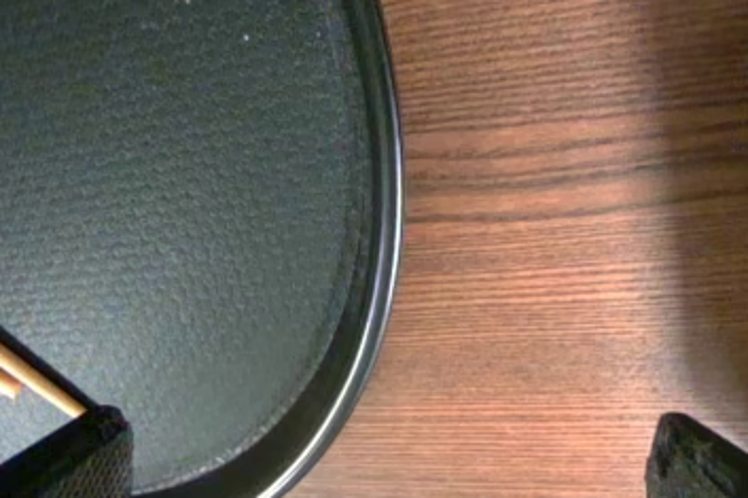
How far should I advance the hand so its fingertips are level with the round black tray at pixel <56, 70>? Approximately 142 mm.
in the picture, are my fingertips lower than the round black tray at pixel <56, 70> Yes.
